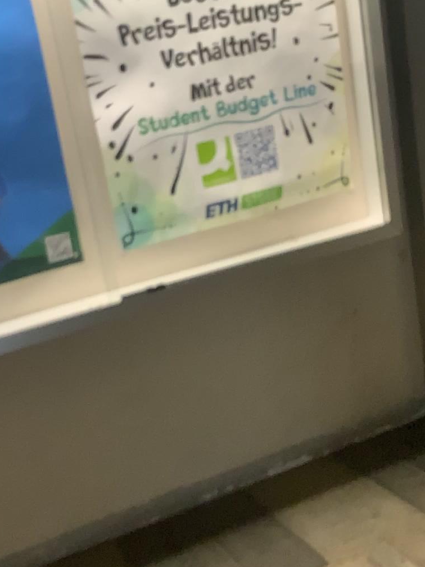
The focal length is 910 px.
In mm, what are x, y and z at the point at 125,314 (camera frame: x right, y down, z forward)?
(-264, 94, 2738)

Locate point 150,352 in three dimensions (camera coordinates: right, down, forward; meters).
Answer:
(-0.19, 0.21, 2.83)

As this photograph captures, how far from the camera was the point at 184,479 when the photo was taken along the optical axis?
9.72ft

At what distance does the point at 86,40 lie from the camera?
2520mm

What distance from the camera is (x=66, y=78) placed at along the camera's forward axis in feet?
8.25

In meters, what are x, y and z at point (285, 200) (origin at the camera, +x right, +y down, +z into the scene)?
(0.23, -0.26, 2.90)

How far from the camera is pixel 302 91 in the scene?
2.84 meters

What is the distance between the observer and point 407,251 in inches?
125

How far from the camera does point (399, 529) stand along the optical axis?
266cm

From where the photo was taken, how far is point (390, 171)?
3017 millimetres

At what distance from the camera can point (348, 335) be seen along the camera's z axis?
3149 mm

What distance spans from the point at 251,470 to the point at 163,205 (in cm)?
98

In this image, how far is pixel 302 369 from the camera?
10.1 ft
